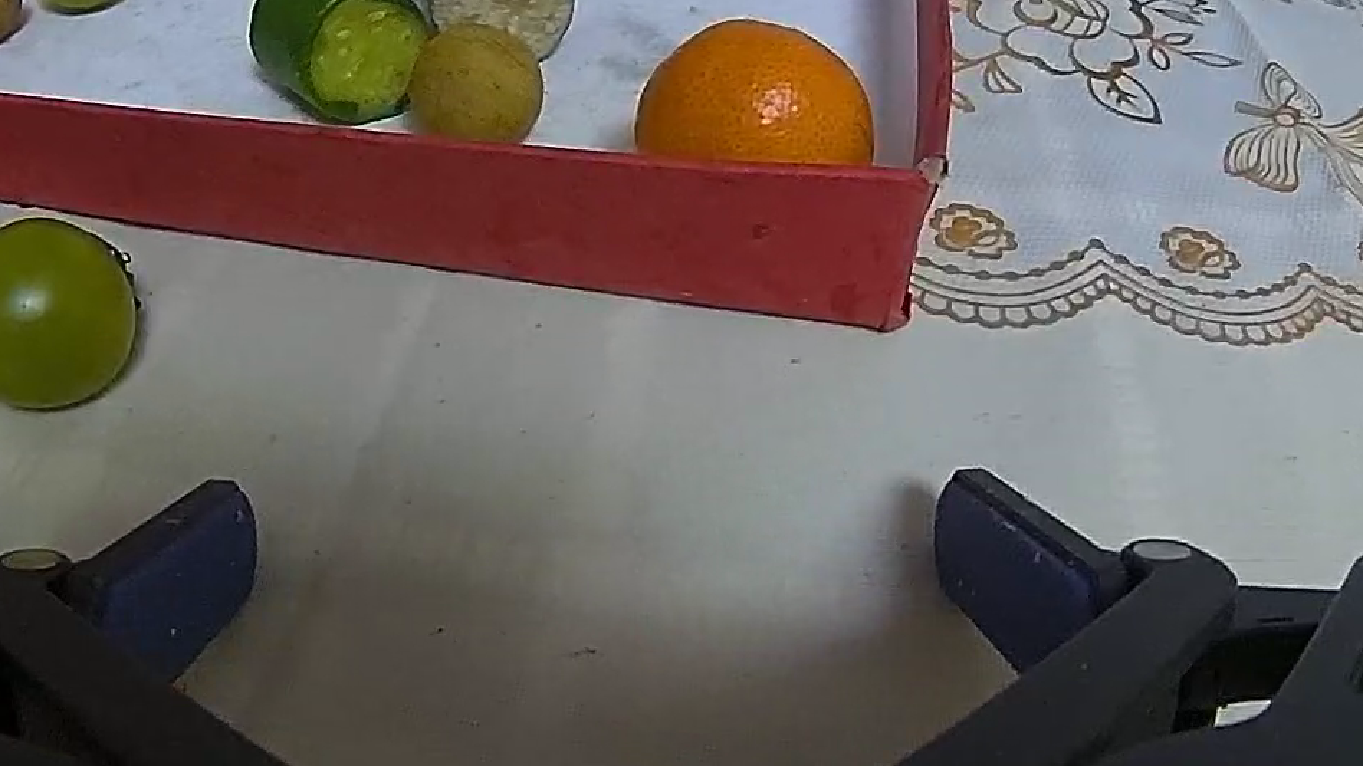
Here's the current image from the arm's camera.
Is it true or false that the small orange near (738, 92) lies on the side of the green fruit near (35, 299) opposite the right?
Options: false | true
false
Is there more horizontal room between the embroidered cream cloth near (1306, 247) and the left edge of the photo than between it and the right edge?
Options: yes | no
yes
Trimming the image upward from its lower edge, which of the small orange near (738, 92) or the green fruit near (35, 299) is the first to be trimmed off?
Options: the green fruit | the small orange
the green fruit
